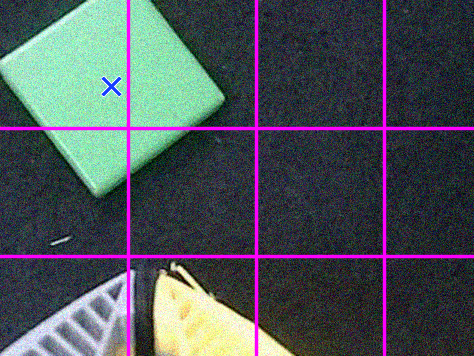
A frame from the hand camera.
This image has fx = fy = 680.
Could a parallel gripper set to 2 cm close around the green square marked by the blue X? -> no
